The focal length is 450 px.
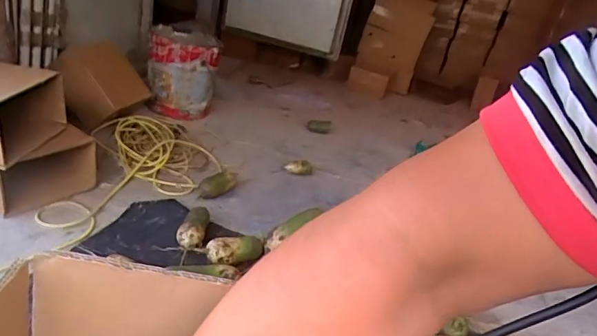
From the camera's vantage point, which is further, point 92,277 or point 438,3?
point 438,3

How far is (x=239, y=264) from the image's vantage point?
3.407 ft

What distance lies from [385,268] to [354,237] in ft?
0.07

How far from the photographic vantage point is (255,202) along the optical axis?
4.223ft

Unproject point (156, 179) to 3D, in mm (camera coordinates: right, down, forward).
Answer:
(-410, 33, 1294)

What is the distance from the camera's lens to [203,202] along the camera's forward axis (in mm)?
1244

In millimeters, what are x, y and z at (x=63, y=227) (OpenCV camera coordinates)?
(-558, 141, 1060)

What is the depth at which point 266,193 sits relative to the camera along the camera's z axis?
133.7 cm

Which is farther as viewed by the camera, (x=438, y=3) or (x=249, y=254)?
(x=438, y=3)

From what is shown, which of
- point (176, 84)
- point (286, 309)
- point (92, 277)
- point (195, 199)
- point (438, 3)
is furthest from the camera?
point (438, 3)

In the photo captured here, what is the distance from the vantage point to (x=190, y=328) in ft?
0.98

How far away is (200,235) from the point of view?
106.4 centimetres

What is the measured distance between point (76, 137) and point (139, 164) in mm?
226

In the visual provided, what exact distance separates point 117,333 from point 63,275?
5.6 centimetres

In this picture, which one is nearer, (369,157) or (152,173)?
(152,173)

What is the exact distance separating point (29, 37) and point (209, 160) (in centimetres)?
61.4

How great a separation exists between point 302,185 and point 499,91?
60.23 inches

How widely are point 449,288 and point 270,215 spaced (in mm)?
1061

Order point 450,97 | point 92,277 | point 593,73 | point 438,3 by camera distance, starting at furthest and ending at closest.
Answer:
point 450,97 > point 438,3 > point 92,277 > point 593,73

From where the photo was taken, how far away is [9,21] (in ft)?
3.83

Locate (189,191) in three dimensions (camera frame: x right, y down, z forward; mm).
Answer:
(-314, 66, 1284)

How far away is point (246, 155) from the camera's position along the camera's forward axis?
1646 mm

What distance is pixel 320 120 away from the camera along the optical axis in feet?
5.66
